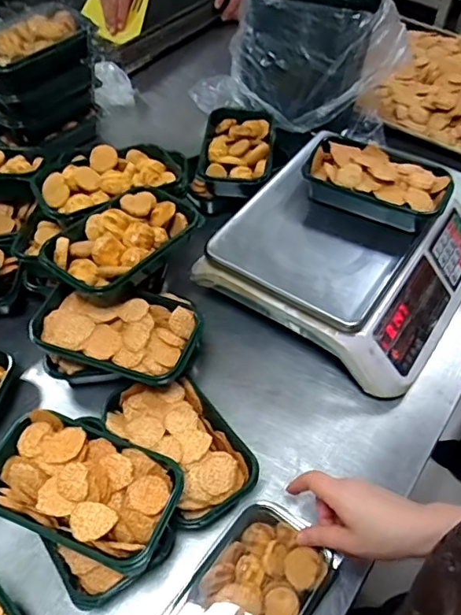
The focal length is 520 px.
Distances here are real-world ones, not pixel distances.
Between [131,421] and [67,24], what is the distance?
25.79 inches

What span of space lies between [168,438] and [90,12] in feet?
3.383

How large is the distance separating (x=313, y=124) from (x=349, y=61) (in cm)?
10.9

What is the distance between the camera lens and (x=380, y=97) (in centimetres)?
101.8

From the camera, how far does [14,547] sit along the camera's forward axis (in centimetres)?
55.3

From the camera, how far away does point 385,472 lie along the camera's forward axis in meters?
0.601

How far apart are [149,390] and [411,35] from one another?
97.5cm

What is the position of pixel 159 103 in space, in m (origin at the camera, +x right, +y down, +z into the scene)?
(-0.140, -0.405, 1.102)

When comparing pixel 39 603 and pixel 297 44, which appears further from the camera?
pixel 297 44

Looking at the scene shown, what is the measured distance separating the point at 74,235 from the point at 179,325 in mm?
182

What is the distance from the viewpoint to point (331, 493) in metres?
0.476

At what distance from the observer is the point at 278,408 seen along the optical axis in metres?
0.648

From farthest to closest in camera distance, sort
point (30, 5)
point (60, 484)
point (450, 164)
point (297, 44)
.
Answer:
point (30, 5)
point (450, 164)
point (297, 44)
point (60, 484)

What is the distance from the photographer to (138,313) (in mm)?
625

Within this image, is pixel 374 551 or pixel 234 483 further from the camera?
pixel 234 483

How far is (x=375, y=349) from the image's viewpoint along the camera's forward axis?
0.614 m

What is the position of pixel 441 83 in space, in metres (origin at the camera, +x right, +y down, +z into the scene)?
(0.401, -0.417, 1.004)

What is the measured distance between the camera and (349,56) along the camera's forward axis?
0.795 metres

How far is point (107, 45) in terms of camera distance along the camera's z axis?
112.4 centimetres

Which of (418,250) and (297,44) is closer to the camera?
(418,250)

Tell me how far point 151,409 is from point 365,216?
380mm

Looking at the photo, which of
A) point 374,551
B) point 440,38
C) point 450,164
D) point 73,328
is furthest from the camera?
point 440,38

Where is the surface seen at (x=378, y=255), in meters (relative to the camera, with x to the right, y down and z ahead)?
(0.192, -0.064, 0.667)
